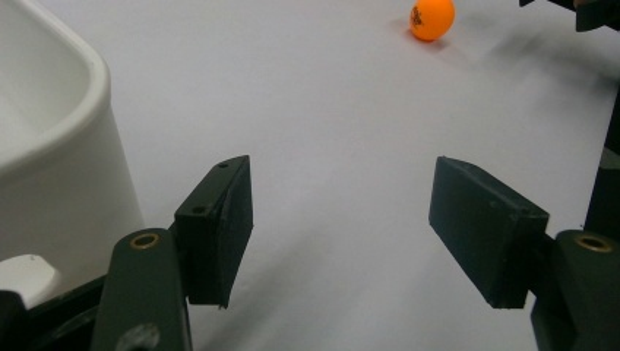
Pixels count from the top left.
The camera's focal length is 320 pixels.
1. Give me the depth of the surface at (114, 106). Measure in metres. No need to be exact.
0.19 metres
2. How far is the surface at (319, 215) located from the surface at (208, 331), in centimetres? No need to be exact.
7 centimetres
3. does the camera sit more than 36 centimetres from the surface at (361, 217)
no
